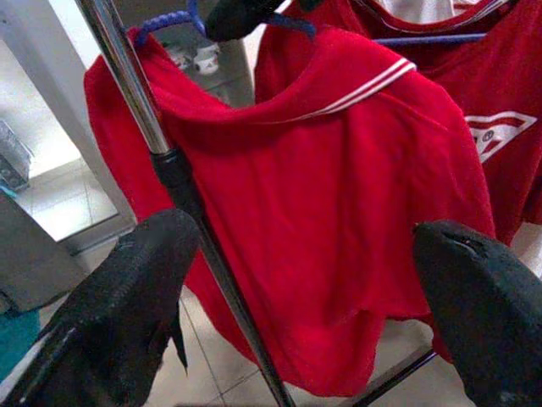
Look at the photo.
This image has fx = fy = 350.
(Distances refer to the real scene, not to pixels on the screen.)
how far away is the spot at 445,123 from the spot at 369,202
Answer: Measured point to point, the spot at 369,202 and the spot at 445,123 are 0.079 metres apart.
For the spot at 506,337 and the spot at 356,220, which is farther from the camera?
Answer: Looking at the spot at 506,337 and the spot at 356,220, the one further back is the spot at 356,220.
I need to know which is nearer the camera, the spot at 445,123 or the spot at 318,171.
Answer: Checking the spot at 445,123 against the spot at 318,171, the one with less depth is the spot at 445,123.
Based on this photo, what's the distance between the spot at 318,171 and the spot at 278,203?
Answer: The spot at 278,203 lies at a distance from the spot at 318,171 of about 0.051 metres.
How far apart, point to point, are the spot at 506,337 and the spot at 333,135?
Answer: The spot at 506,337 and the spot at 333,135 are 0.206 metres apart.
Depth reading at the spot at 369,202?
Answer: The spot at 369,202 has a depth from the camera of 0.273 metres.
Is the spot at 278,203 more remote from the camera than the spot at 333,135?
Answer: Yes
